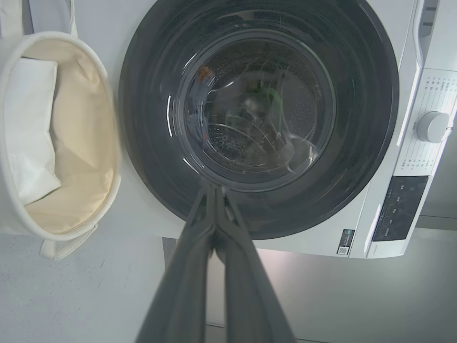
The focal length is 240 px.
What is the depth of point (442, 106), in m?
0.410
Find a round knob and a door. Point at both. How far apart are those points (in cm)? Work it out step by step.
Round knob: at (432, 127), depth ≈ 41.9 cm
Door: at (142, 143), depth ≈ 43.6 cm
Difference across the image ≈ 53.8 cm
Depth difference = 43.6 - 41.9 = 1.7 cm
Distance = sqrt(difference across the image^2 + depth difference^2) = sqrt(53.8^2 + 1.7^2) = 53.8 cm
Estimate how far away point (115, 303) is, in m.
0.916
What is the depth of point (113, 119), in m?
0.408
